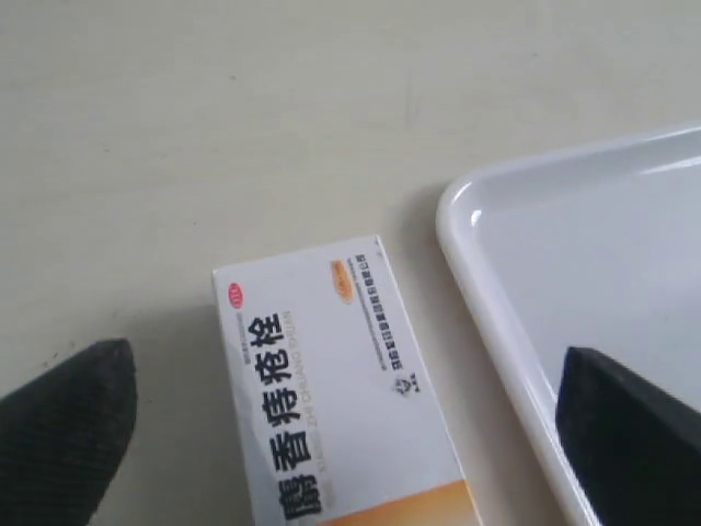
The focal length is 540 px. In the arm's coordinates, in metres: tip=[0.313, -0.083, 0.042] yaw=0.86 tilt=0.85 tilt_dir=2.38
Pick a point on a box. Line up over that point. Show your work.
Box: pixel (329, 396)
Where the gripper would land: (348, 405)
Offset right in the picture: about -0.005 m
Offset up in the picture: about 0.003 m
Picture right, in the arm's axes = (cos(yaw), sin(yaw)) = (cos(0.86), sin(0.86)) = (0.652, 0.758)
Picture up, in the arm's axes = (-sin(yaw), cos(yaw)) = (-0.758, 0.652)
Move = offset right * picture right + offset up * picture up = -0.005 * (0.652, 0.758) + 0.003 * (-0.758, 0.652) = (-0.006, -0.002) m
Target = tip + move = (0.313, -0.083) + (-0.006, -0.002) = (0.307, -0.085) m
Length of the move = sqrt((-0.006)^2 + (-0.002)^2) = 0.006 m
Lined up before the move (within 0.02 m)? 0.006 < 0.02, so yes
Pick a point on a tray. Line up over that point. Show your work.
Tray: pixel (481, 252)
Where the gripper would land: (348, 405)
Offset right in the picture: about 0.059 m
Offset up in the picture: about 0.073 m
Picture right, in the arm's axes = (cos(yaw), sin(yaw)) = (cos(0.86), sin(0.86)) = (0.652, 0.758)
Picture up, in the arm's axes = (-sin(yaw), cos(yaw)) = (-0.758, 0.652)
Move = offset right * picture right + offset up * picture up = 0.059 * (0.652, 0.758) + 0.073 * (-0.758, 0.652) = (-0.017, 0.092) m
Target = tip + move = (0.313, -0.083) + (-0.017, 0.092) = (0.296, 0.009) m
Length of the move = sqrt((-0.017)^2 + 0.092^2) = 0.094 m
Lined up before the move (within 0.02 m)? 0.094 >= 0.02, so no
